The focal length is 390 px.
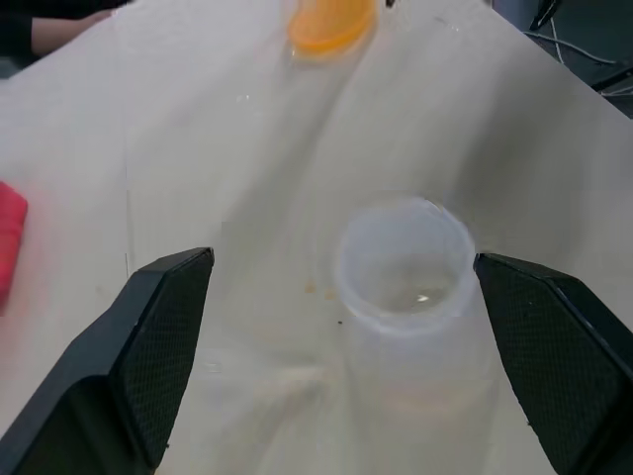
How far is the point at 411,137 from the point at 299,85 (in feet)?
0.491

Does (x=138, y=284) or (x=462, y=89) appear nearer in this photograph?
(x=138, y=284)

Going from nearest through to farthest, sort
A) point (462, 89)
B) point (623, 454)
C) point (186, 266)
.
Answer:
point (623, 454), point (186, 266), point (462, 89)

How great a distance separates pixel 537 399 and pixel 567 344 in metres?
0.015

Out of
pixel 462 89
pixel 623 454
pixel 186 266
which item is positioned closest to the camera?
pixel 623 454

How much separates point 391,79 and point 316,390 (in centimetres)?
28.0

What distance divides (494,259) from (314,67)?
367 mm

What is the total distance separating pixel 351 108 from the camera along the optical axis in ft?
1.171

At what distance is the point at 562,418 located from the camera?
0.224 feet

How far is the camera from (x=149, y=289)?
70 mm

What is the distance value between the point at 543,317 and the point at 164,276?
0.239 ft

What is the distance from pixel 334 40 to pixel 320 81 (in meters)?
0.055

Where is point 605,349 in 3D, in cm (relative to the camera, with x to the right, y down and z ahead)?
(4.6, 1.7, 6.0)

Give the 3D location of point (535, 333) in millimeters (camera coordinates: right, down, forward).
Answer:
(43, 18, 76)

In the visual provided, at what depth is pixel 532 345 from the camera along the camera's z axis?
7.7 centimetres

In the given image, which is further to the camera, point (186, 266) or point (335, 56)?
point (335, 56)

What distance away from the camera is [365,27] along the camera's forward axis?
1.331ft

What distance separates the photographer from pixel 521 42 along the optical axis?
0.326m

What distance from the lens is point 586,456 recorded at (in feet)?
0.207

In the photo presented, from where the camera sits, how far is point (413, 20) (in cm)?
38.9

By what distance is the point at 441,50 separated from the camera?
35.5cm

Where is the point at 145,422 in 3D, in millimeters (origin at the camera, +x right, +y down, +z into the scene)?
(-28, 30, 64)

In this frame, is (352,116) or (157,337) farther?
(352,116)
